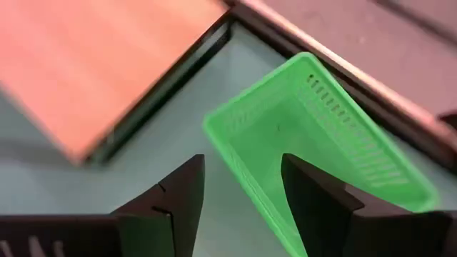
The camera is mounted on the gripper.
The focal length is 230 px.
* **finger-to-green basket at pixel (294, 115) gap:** 15 centimeters
